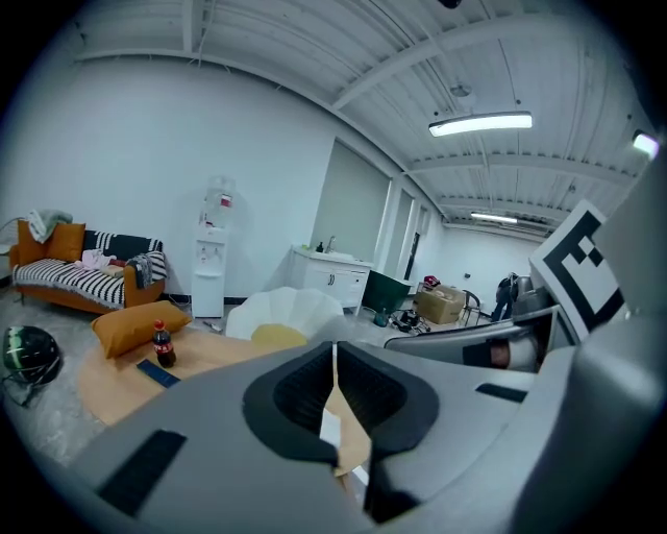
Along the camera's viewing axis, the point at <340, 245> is 2427 mm out.
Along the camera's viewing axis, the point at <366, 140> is 2153 mm out.
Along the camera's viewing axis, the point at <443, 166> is 2100 mm out.
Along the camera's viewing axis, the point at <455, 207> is 3376 mm out.
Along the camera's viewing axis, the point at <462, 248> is 3990 mm out.
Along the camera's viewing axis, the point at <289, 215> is 1770 mm out.
